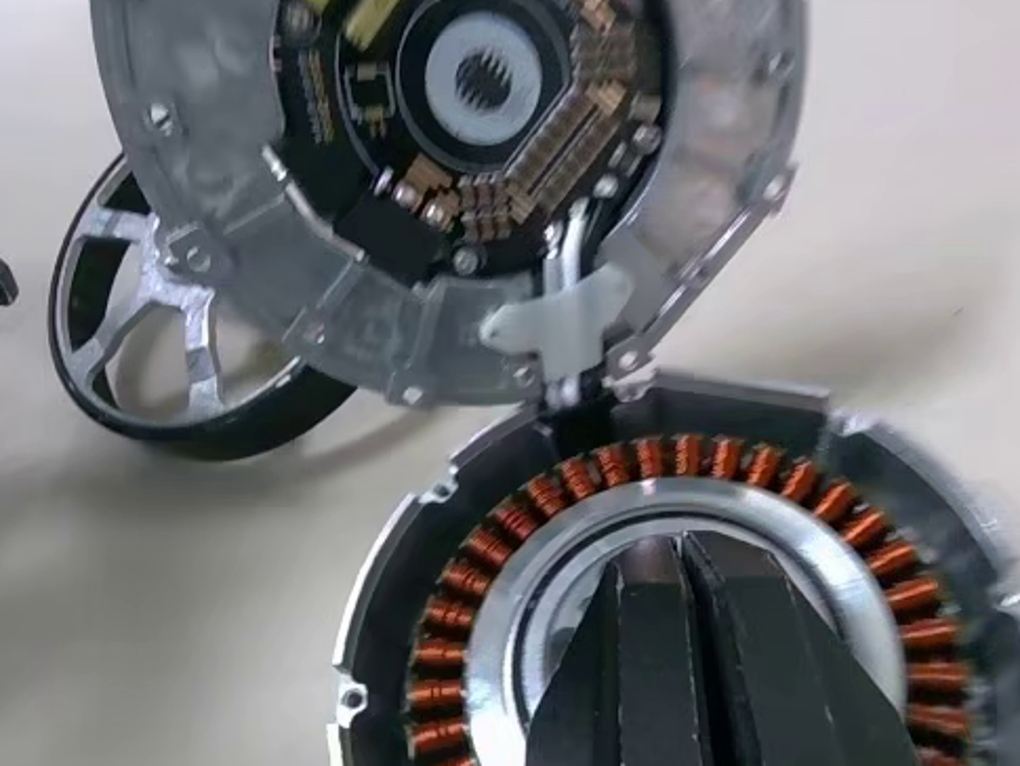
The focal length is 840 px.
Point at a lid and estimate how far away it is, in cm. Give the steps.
Position in the image: (463, 184)
Opposite edges: (144, 187), (787, 187)
Size in the image = 787 - 144 = 643 px
Actual size ≈ 9.0 cm
Distance from the camera = focal length × actual size / size in the image = 840 × 9.0 / 643 = 11.8 cm
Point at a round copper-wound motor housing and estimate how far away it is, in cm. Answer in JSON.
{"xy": [478, 579], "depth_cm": 12.8}
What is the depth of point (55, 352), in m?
0.182
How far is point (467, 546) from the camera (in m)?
0.131
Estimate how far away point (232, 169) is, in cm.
10.7
